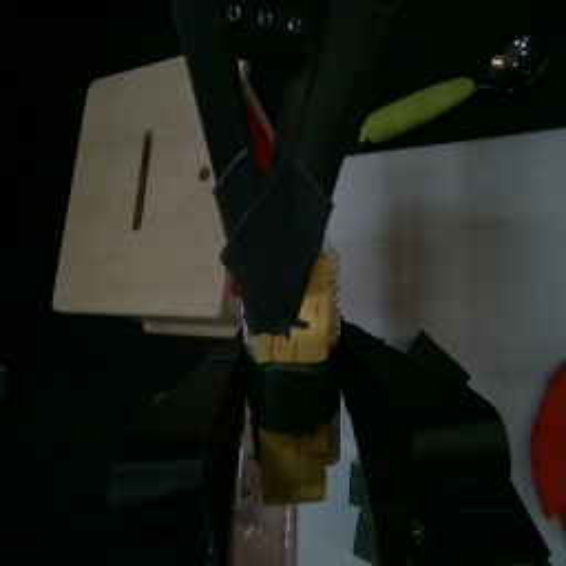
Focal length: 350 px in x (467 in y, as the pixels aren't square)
**If I'm looking through this camera, how far away is point (430, 436) (inches)? Format: JSON**
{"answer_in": 2.8}

**Under 6 inches from the camera, point (131, 511)? Format: JSON**
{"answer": true}

**What distance separates point (186, 460) from the camera (inches)? Format: JSON**
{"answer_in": 2.8}

**I'd like the distance from the camera to point (153, 476). Measure in inches. Format: JSON**
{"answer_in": 2.7}

